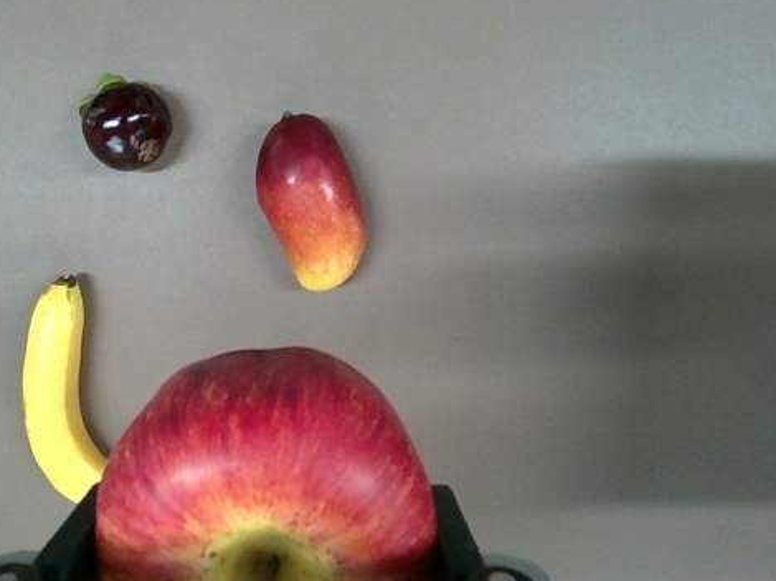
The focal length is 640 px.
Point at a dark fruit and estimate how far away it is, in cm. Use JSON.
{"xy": [127, 124], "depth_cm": 42.2}
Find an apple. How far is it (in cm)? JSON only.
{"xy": [266, 527], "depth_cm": 11.4}
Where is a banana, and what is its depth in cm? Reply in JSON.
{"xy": [68, 458], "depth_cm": 47.7}
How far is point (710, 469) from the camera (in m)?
0.504
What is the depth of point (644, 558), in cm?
51.8
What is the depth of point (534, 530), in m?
0.516
